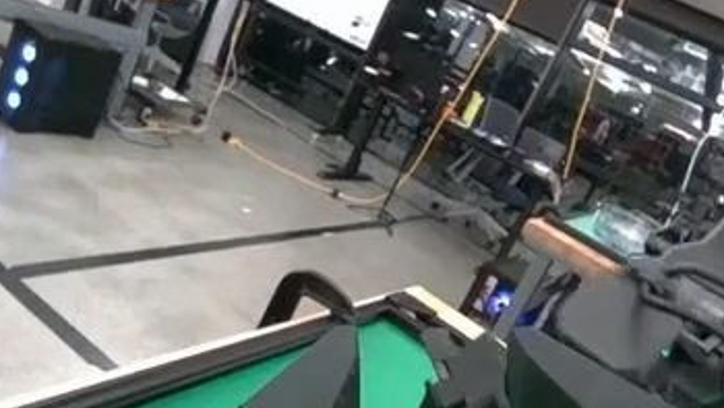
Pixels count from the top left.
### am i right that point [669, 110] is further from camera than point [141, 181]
Yes

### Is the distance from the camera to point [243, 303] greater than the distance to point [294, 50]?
No

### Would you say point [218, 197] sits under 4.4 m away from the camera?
Yes

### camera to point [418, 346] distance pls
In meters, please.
0.8 m

